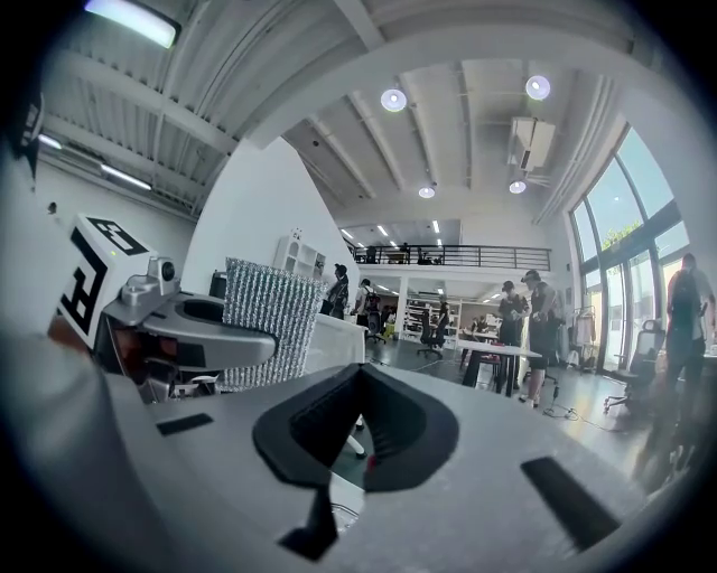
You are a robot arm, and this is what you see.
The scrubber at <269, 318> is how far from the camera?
Depth: 0.13 m.
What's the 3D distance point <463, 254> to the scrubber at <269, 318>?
It comes to 5.99 m.
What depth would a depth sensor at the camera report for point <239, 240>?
Point <239, 240> sits about 1.66 m away.
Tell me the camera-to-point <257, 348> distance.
Depth: 0.12 m.
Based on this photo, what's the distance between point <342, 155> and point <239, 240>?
That's roughly 4.37 m.
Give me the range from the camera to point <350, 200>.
It's roughly 6.49 m from the lens.
